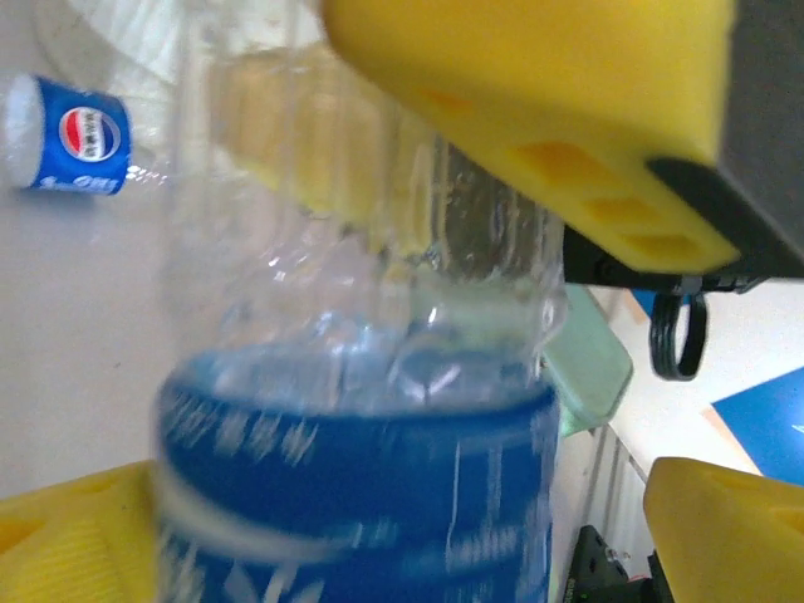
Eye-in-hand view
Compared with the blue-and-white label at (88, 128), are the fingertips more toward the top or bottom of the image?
bottom
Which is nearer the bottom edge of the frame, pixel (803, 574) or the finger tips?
pixel (803, 574)
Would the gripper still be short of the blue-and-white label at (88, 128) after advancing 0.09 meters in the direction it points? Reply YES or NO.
YES
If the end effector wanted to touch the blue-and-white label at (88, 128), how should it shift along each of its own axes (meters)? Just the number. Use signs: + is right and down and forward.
[-0.16, -0.04, 0.19]
